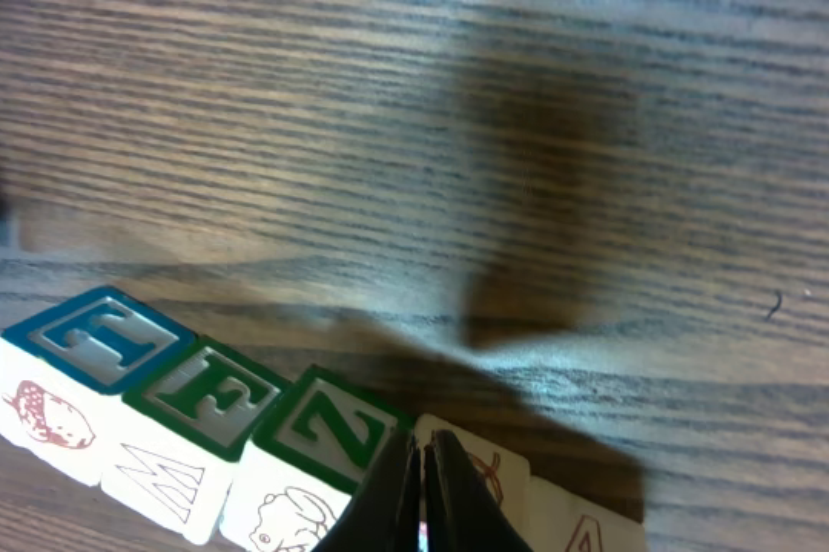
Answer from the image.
If a cloth is pulled across the picture starting from the right edge, which gets covered first: the teal-lettered block at column 189, row 414 or the pale block at column 571, row 526?
the pale block
Ranked by vertical place in the image, with rank 1 nearest the top edge, which of the teal-lettered block at column 189, row 414 or the pale block at column 571, row 526 has the lower-numbered rank?
the teal-lettered block
To put the pale block at column 571, row 526 on the opposite side of the teal-lettered block at column 189, row 414 in the camera's view, should it be moved right or left?
left
